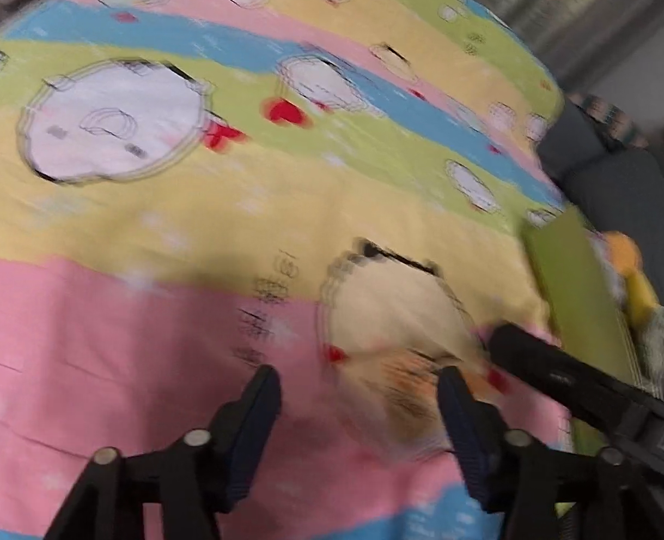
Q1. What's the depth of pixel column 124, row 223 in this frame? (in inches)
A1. Roughly 6.1 in

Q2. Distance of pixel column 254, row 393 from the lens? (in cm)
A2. Roughly 9.7 cm

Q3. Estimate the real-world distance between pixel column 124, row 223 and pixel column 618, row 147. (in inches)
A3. Roughly 51.8 in

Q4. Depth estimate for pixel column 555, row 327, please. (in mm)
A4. Roughly 283 mm

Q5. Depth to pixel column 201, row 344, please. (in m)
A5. Roughly 0.144 m

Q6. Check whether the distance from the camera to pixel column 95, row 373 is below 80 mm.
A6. Nope

